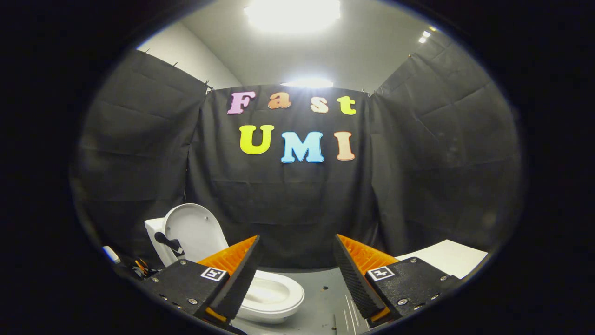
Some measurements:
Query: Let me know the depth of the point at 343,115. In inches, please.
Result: 52.6 inches
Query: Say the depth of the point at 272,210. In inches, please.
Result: 45.7 inches
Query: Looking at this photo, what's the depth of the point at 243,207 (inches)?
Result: 45.1 inches
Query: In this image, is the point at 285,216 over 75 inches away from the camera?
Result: no
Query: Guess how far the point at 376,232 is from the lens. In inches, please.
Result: 39.8 inches
